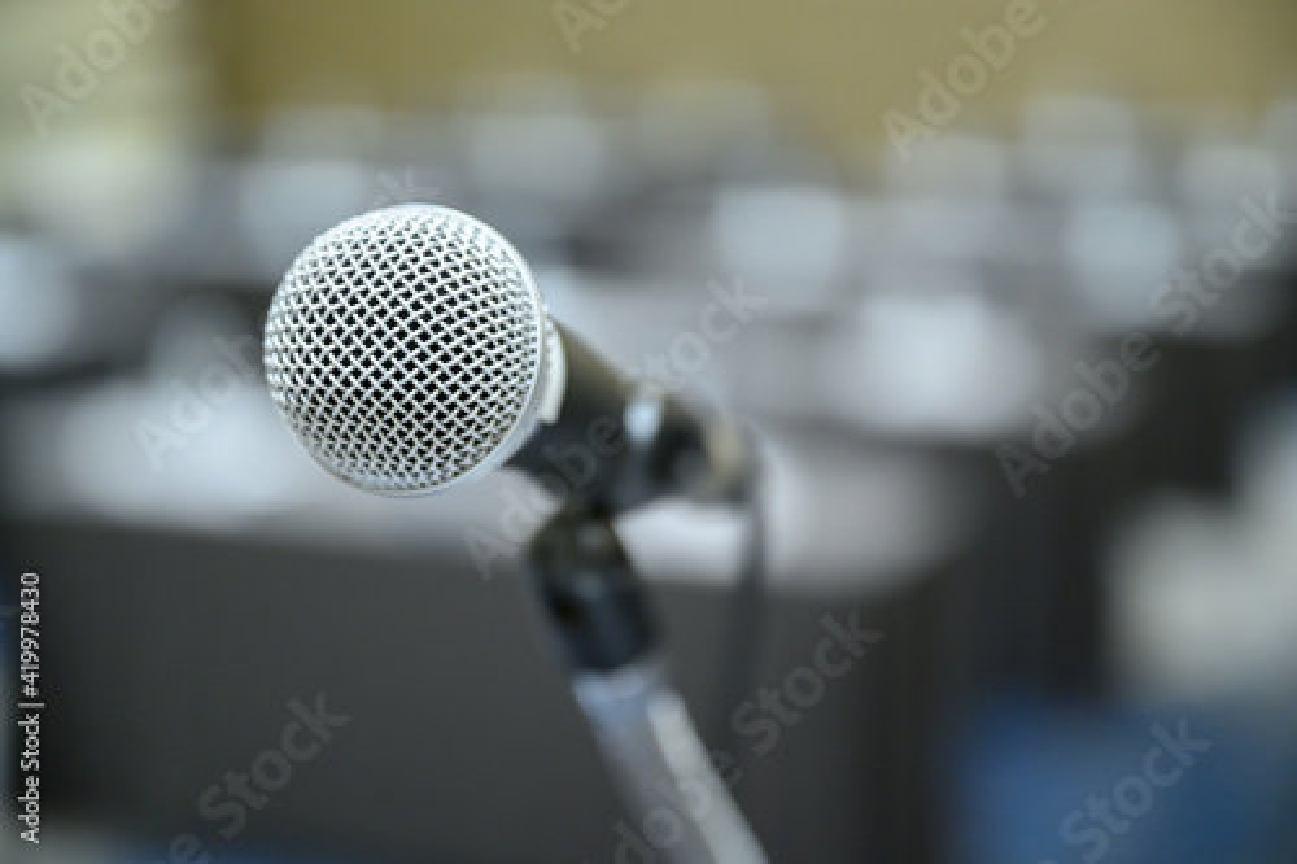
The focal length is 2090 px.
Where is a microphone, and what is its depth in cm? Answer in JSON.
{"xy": [468, 372], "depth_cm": 38.8}
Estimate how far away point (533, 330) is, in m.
0.40
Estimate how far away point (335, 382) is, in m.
0.39
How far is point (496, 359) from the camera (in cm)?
39.1
